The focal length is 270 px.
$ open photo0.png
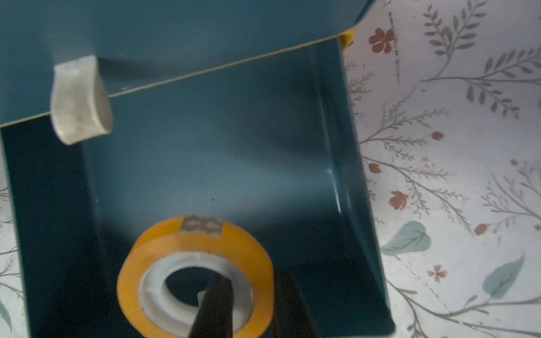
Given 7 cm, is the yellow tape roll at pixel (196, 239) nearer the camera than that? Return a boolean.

False

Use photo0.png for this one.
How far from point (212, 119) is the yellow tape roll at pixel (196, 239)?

Approx. 11.3 cm

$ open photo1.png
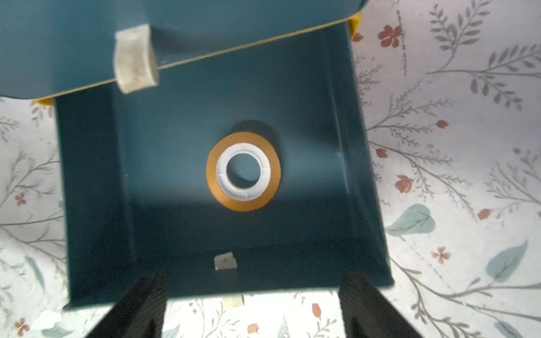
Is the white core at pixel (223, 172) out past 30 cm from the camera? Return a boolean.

False

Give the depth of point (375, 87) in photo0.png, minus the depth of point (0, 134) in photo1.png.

-5.0 cm

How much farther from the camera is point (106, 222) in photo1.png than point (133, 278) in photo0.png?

9.9 cm

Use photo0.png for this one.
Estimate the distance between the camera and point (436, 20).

Approx. 17.6 cm

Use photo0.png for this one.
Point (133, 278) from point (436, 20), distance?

Approx. 22.0 cm

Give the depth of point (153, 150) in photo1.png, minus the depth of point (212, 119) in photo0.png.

2.9 cm

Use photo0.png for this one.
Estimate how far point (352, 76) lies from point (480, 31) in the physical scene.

Approx. 8.5 cm

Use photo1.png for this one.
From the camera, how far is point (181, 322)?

Approx. 22.1 cm

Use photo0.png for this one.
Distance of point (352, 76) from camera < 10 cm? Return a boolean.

False

